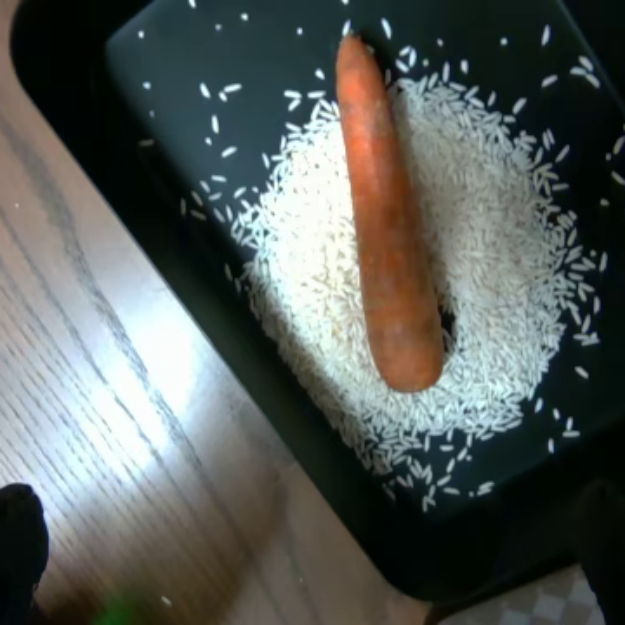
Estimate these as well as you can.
In m, what are the coordinates of the carrot in a camera-aligned frame (x right, y down, z forward) whose origin is the gripper's fingertip point?
0.035, -0.041, 0.111
